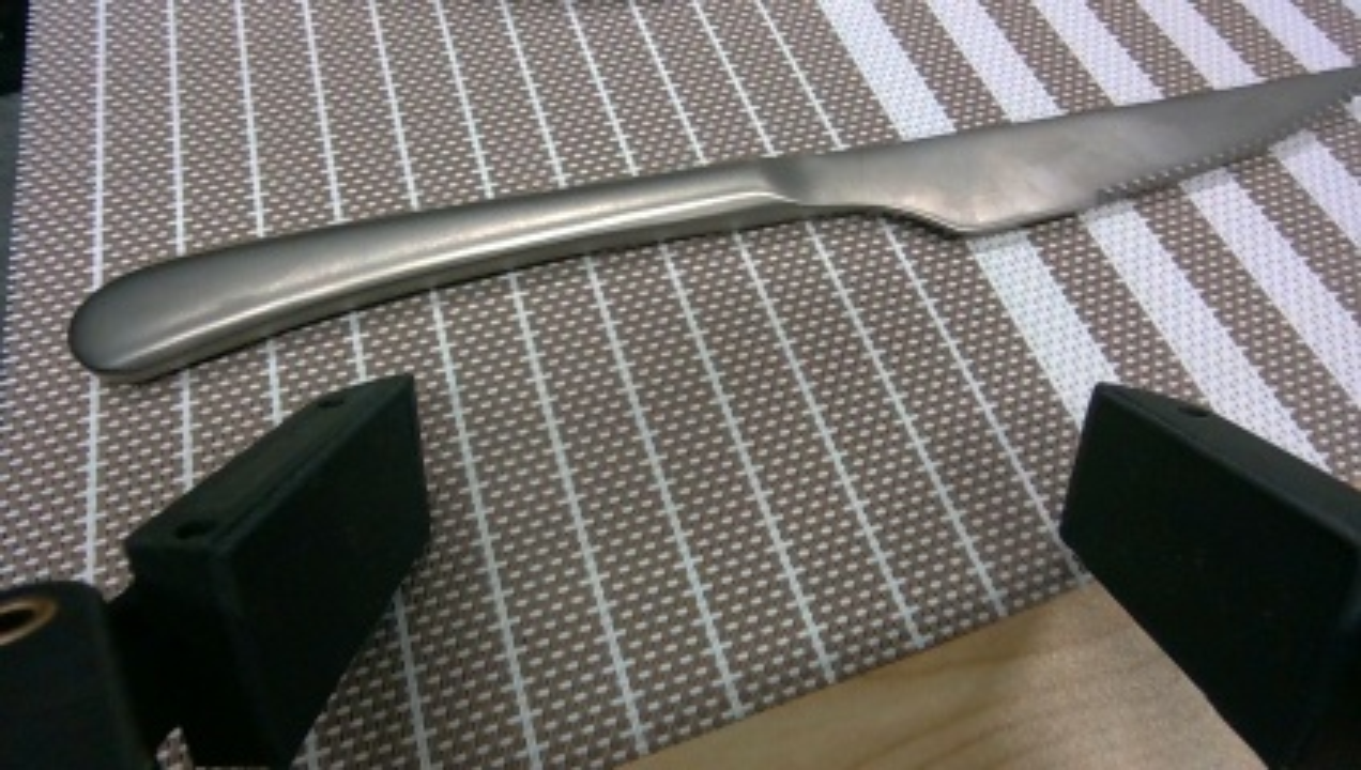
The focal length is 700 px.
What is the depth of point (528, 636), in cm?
9.2
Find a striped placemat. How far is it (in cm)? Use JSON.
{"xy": [643, 482], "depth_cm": 10.2}
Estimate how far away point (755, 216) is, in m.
0.119
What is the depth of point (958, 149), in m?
0.125
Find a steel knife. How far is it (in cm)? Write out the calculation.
Location: (675, 219)
Edges: (67, 332), (1313, 116)
Apparent size = √((1313 - 67)² + (332 - 116)²) = 1265 px
True size ≈ 21.7 cm
Distance from the camera = focal length × true size / apparent size = 700 × 21.7 / 1265 = 12.0 cm
